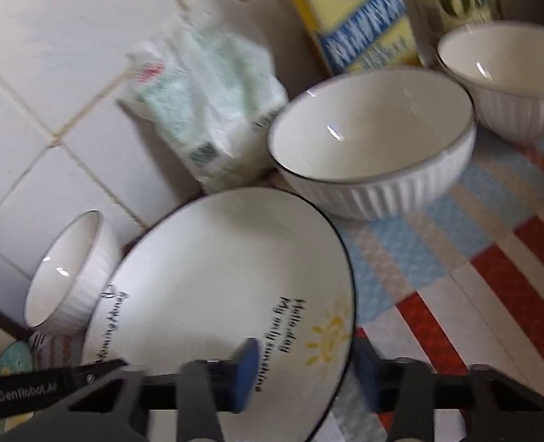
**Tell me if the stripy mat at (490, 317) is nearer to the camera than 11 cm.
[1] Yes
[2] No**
[2]

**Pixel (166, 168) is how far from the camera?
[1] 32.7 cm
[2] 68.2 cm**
[1]

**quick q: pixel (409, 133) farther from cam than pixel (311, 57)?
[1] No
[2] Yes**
[1]

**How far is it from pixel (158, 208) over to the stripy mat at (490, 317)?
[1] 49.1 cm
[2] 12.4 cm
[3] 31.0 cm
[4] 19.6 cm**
[3]

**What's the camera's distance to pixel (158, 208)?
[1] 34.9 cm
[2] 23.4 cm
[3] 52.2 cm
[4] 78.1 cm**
[1]

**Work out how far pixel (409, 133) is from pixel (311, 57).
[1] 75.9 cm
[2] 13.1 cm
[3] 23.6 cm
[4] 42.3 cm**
[2]

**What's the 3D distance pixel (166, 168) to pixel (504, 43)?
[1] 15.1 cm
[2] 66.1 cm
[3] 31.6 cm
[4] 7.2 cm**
[3]

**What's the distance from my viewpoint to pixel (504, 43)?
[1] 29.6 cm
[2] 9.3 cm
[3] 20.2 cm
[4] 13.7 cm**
[3]

